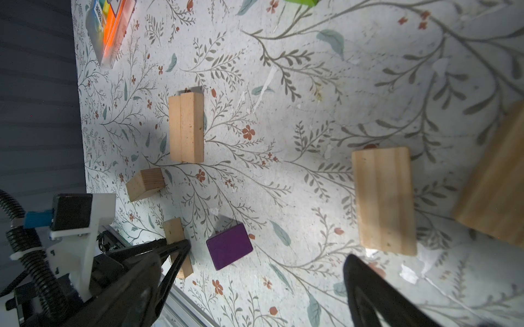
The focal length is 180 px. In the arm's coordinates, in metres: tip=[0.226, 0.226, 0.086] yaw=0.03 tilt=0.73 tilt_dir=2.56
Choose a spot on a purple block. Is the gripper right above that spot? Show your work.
Purple block: pixel (230, 245)
Spot straight below the gripper: (303, 216)
Gap right in the image ≈ -0.072 m
Gap up in the image ≈ -0.040 m
Image right, in the arm's axes = (cos(yaw), sin(yaw)) = (cos(0.03), sin(0.03)) = (1.000, 0.030)
Image up, in the arm's axes = (-sin(yaw), cos(yaw)) = (-0.030, 1.000)
Move = gap right × image right + gap up × image up = -0.072 × (1.000, 0.030) + (-0.040) × (-0.030, 1.000) = (-0.071, -0.042) m
Target = tip + move = (0.226, 0.226) + (-0.071, -0.042) = (0.155, 0.184) m
Length of the move = √((-0.071)² + (-0.042)²) = 0.082 m
Lined up (within 0.02 m)? 0.082 ≥ 0.02, so no
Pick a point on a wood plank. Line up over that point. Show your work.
Wood plank: pixel (381, 166)
Spot straight below the gripper: (303, 216)
Gap right in the image ≈ 0.052 m
Gap up in the image ≈ 0.045 m
Image right, in the arm's axes = (cos(yaw), sin(yaw)) = (cos(0.03), sin(0.03)) = (1.000, 0.030)
Image up, in the arm's axes = (-sin(yaw), cos(yaw)) = (-0.030, 1.000)
Move = gap right × image right + gap up × image up = 0.052 × (1.000, 0.030) + 0.045 × (-0.030, 1.000) = (0.051, 0.047) m
Target = tip + move = (0.226, 0.226) + (0.051, 0.047) = (0.277, 0.273) m
Length of the move = √(0.051² + 0.047²) = 0.069 m
Already lined up (within 0.02 m)? 0.069 ≥ 0.02, so no
